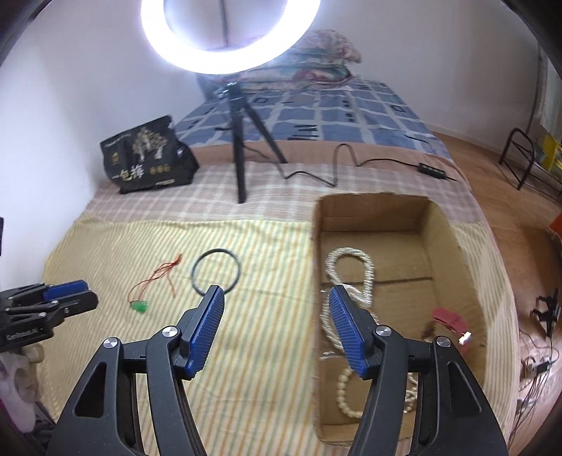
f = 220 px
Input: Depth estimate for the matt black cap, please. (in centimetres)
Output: not in view
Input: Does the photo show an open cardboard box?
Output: yep
